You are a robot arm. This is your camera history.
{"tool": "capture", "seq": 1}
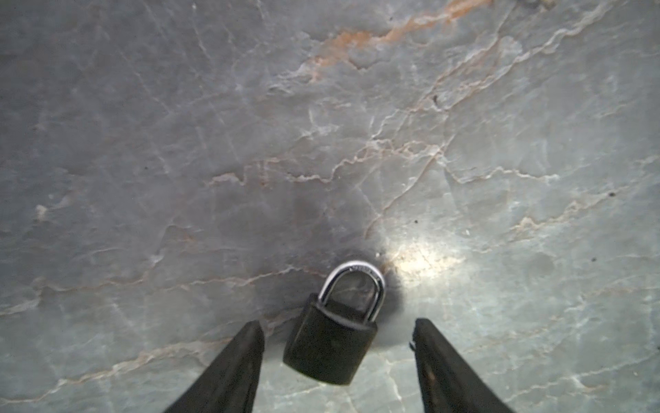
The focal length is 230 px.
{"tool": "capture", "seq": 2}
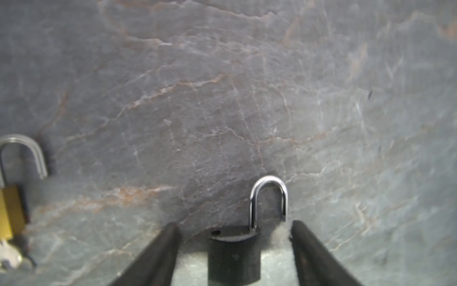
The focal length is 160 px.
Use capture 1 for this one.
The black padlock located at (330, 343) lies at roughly 0.094 meters from the camera.
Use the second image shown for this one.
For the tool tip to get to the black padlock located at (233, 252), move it 0.002 meters right, 0.003 meters down and 0.008 meters back.
